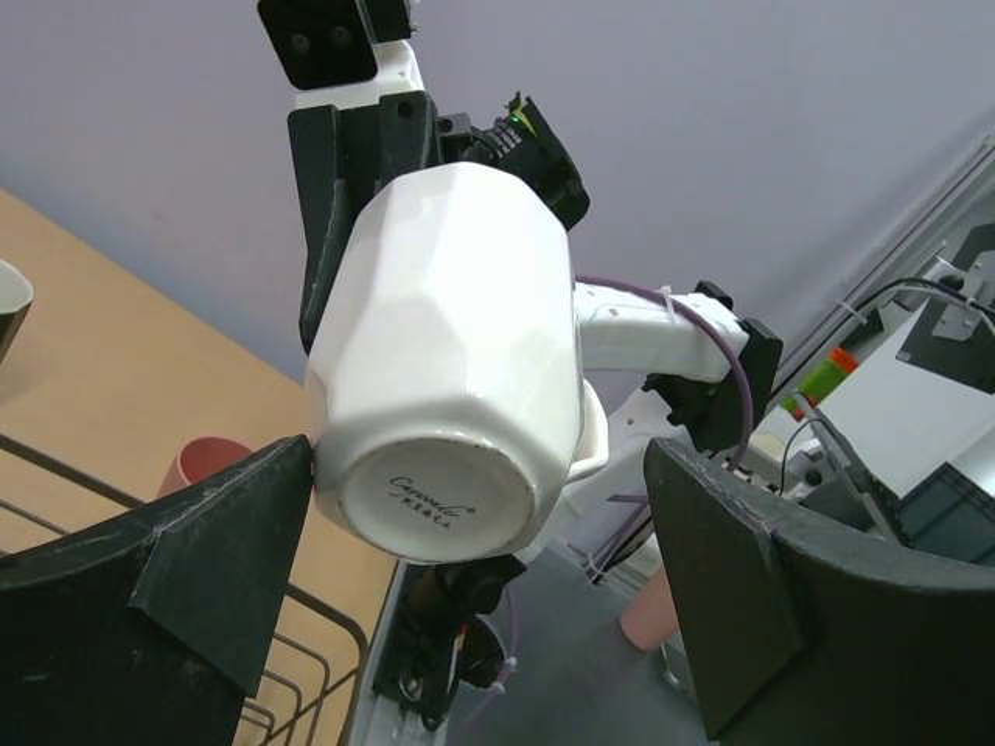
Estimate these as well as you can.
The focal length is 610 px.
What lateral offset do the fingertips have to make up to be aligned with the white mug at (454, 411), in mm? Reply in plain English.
Something like 4 mm to the left.

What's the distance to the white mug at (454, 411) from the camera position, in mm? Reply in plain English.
The camera is 130 mm from the white mug at (454, 411).

